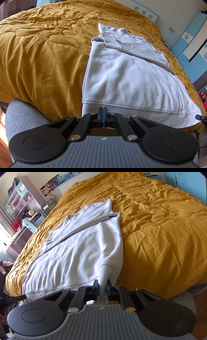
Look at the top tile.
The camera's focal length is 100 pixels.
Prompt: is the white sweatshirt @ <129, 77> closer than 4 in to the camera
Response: no

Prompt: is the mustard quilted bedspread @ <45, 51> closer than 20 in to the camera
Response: yes

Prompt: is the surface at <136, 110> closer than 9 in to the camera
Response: yes

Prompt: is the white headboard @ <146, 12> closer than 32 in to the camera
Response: no

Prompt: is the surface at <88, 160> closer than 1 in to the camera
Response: no

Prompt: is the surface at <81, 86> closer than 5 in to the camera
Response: no

